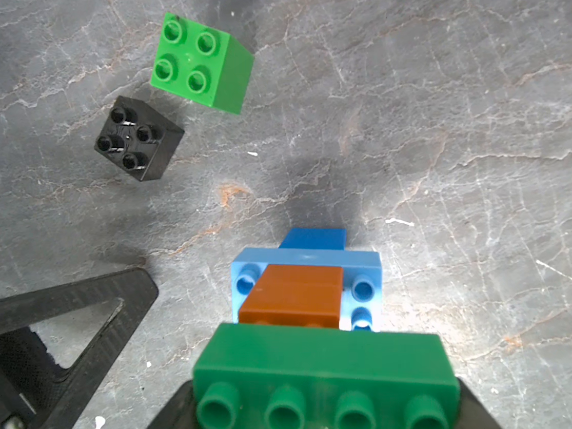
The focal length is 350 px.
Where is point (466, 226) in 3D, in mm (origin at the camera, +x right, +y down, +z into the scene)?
(101, 6, 182)

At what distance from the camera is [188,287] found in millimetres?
222

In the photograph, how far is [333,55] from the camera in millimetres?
183

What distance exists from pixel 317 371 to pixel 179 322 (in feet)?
0.54

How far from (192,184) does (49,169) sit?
9.1 centimetres

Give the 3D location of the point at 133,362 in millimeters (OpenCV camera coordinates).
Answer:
(-96, 88, 238)

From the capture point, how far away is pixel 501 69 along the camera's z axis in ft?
0.55

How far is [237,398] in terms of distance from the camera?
0.280ft

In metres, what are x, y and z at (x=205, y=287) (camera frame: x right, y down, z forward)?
(-0.048, 0.041, 0.219)

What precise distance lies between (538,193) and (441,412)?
149 mm

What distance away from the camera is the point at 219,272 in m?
0.22

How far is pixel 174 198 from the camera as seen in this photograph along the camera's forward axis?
214mm

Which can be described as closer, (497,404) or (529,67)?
(529,67)

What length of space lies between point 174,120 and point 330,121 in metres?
0.09

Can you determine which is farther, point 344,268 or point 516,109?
point 516,109

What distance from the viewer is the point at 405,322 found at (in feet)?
0.65

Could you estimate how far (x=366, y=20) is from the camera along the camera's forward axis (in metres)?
0.18

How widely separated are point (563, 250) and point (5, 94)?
336 millimetres

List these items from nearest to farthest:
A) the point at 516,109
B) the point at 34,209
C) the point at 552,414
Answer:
the point at 516,109 → the point at 552,414 → the point at 34,209

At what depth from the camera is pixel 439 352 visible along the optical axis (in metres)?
0.09

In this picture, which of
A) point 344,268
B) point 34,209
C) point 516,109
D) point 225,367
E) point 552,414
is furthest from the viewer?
point 34,209

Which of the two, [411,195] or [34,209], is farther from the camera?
[34,209]

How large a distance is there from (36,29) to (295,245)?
0.19m
